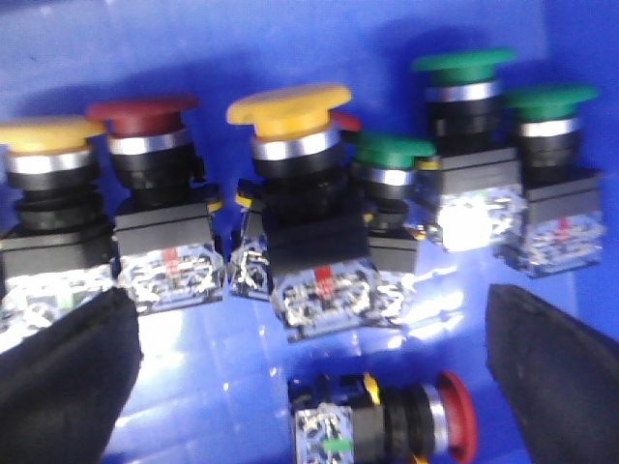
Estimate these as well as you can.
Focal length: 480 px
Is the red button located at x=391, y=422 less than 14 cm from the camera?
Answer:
No
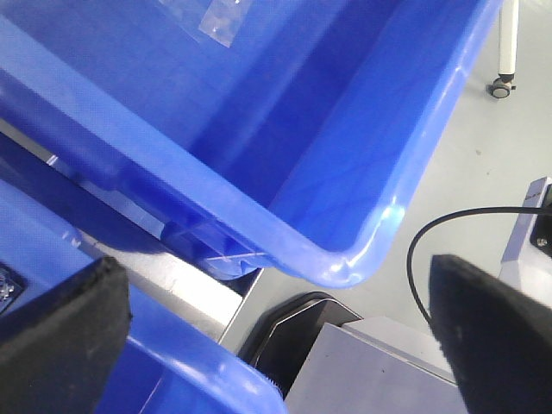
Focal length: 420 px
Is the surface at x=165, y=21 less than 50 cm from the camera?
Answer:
Yes
